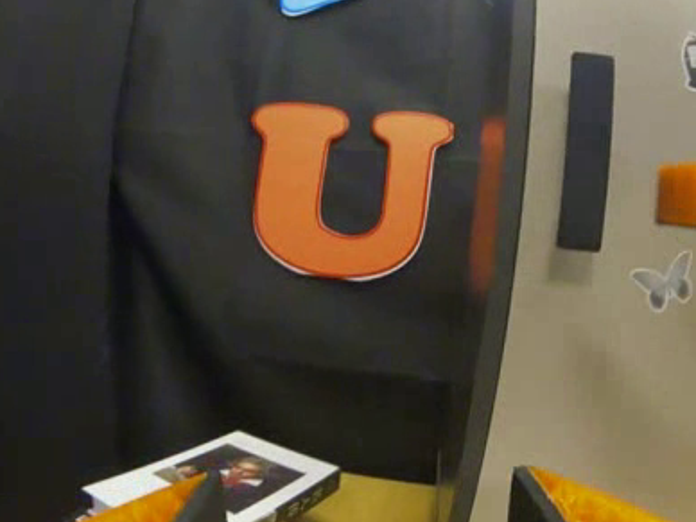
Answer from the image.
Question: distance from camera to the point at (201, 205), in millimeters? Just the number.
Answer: 857

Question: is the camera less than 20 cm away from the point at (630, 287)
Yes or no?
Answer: no

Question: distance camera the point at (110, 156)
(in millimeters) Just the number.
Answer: 841

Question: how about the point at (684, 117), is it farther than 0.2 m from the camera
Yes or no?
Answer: yes

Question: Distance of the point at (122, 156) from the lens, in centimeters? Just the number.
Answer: 85.5

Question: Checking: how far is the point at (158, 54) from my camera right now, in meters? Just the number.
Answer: 0.839

